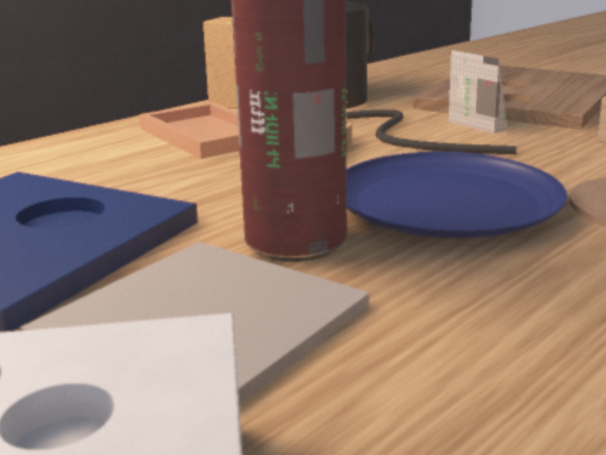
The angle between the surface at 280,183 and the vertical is 0°.
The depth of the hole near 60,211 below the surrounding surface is 0.8 cm.
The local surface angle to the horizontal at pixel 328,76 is 90°.
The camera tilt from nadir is 67°.
